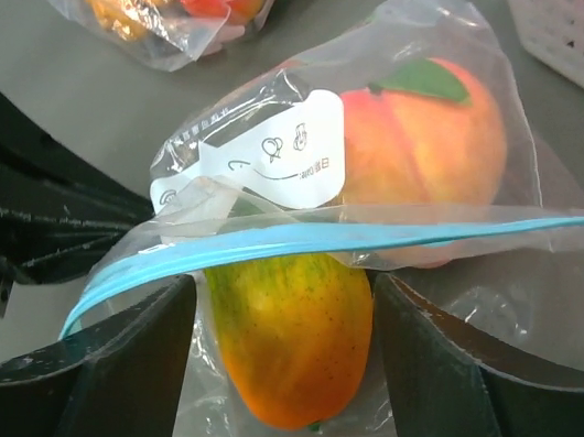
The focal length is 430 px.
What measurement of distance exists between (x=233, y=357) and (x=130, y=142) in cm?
19.6

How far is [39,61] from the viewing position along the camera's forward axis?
0.391m

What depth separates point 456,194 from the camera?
0.497 feet

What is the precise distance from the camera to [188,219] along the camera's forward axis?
0.150 m

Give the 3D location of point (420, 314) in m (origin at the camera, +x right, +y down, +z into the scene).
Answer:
(0.031, 0.023, 0.105)

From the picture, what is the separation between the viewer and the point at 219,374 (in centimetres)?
19.9

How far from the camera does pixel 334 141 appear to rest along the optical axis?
15.2 cm

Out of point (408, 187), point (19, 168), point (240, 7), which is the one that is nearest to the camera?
point (408, 187)

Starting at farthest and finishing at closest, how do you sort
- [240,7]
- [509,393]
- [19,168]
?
1. [240,7]
2. [19,168]
3. [509,393]

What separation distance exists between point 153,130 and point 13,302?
0.141 metres

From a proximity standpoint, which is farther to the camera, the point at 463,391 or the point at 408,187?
the point at 408,187

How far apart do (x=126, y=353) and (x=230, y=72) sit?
0.246m

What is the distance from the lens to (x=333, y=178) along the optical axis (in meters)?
0.147

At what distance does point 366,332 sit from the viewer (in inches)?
6.21

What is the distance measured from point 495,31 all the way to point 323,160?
157 millimetres

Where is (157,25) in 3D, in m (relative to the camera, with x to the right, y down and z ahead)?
(-0.083, -0.119, 0.267)

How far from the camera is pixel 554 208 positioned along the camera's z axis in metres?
0.183

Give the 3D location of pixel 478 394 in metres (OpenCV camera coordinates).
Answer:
(0.030, 0.028, 0.068)

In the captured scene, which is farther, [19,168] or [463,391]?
[19,168]

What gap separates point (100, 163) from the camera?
299mm

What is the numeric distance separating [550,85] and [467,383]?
19.4 cm

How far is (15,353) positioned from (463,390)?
0.264m

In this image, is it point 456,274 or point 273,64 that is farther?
point 273,64
